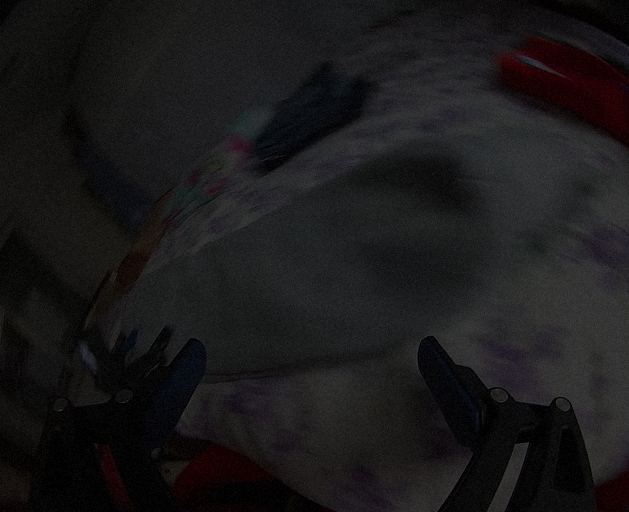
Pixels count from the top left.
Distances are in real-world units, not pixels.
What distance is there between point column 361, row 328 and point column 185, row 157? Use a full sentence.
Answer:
From point column 361, row 328 to point column 185, row 157 it is 125.4 cm.
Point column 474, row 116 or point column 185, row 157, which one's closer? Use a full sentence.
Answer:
Depth-wise, of point column 185, row 157 and point column 474, row 116, the nearer is point column 474, row 116.
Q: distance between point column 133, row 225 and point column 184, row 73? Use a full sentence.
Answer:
The real-world distance between point column 133, row 225 and point column 184, row 73 is approximately 123.4 cm.
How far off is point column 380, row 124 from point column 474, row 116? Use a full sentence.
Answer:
Measured in 3D, the distance from point column 474, row 116 to point column 380, row 124 is 15.8 cm.
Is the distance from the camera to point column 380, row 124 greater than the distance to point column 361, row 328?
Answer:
Yes.
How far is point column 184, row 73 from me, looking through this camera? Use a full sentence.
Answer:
In this image, the depth of point column 184, row 73 is roughly 77.5 cm.
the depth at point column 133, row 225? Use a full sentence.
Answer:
The photo places point column 133, row 225 at a depth of 157.2 cm.
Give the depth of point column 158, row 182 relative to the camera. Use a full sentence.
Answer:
From the viewpoint of this photo, point column 158, row 182 is 119.6 cm away.
